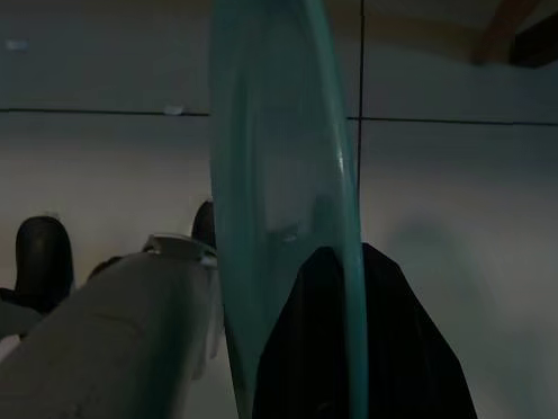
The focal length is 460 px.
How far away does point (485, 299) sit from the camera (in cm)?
68.4

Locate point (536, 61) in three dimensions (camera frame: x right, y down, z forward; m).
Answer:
(0.378, -0.218, 0.644)

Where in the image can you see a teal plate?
(275,168)

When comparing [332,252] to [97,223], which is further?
[97,223]

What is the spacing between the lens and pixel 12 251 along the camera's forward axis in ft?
2.153

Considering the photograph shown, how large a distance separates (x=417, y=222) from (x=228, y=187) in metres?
0.522

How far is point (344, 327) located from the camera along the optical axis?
0.074 m

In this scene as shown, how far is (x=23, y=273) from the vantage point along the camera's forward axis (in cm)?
63.2

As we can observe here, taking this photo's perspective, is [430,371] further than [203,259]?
No

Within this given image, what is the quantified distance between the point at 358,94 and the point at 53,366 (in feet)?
1.949

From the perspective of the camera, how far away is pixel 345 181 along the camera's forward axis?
0.074 metres

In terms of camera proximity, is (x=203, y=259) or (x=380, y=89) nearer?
(x=203, y=259)

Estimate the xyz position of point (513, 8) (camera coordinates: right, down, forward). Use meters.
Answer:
(0.281, -0.241, 0.526)

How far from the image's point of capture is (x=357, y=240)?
2.98 inches

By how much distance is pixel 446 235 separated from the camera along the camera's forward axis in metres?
0.675

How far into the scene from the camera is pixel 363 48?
2.177ft

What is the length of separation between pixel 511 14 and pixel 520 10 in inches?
0.50

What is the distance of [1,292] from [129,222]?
174 mm
